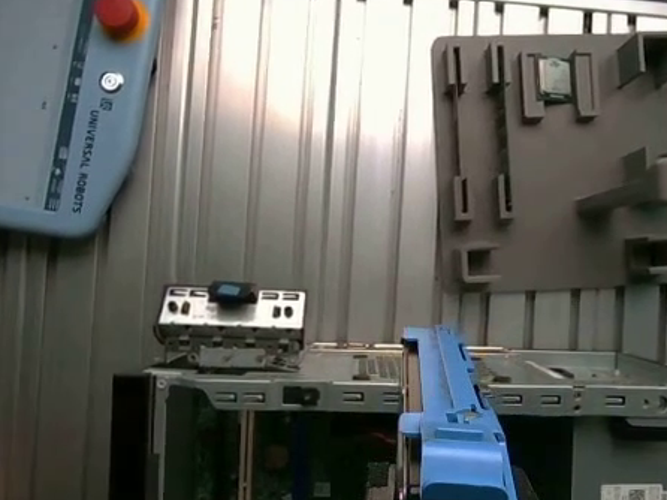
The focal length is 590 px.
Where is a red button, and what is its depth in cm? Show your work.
Pixel: (118, 12)
Edges: (94, 14), (139, 14)
Size in the image = 139 − 94 = 45 px
True size ≈ 3.1 cm
Depth = focal length × true size / size in the image = 590 × 3.1 / 45 = 40.6 cm
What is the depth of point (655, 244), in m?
0.49
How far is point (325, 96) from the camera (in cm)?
49.8
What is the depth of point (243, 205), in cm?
49.2
